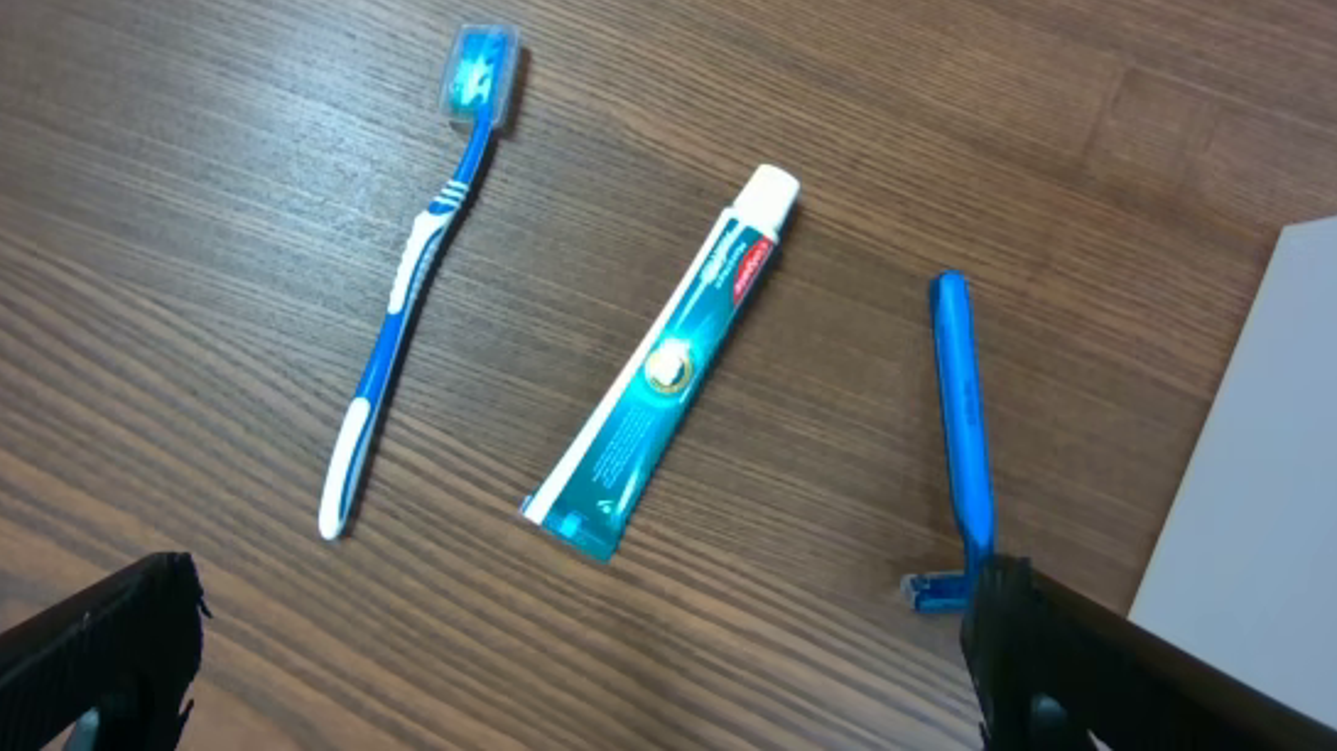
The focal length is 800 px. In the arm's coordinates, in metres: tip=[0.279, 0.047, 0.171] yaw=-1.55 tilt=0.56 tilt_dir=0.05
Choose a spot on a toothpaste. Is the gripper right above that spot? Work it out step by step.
Toothpaste: at (577, 506)
Spot straight below the gripper: (593, 465)
Error right in the picture ~ -0.005 m
Error up in the picture ~ -0.014 m
Picture right, in the arm's axes = (cos(yaw), sin(yaw)) = (cos(-1.55), sin(-1.55)) = (0.021, -1.000)
Picture up, in the arm's axes = (-sin(yaw), cos(yaw)) = (1.000, 0.021)
Move = error right * picture right + error up * picture up = -0.005 * (0.021, -1.000) + (-0.014) * (1.000, 0.021) = (-0.014, 0.005) m
Goal = tip + move = (0.279, 0.047) + (-0.014, 0.005) = (0.265, 0.052) m
Length of the move = sqrt((-0.014)**2 + 0.005**2) = 0.015 m
Lined up (within 0.02 m)? 0.015 < 0.02, so yes
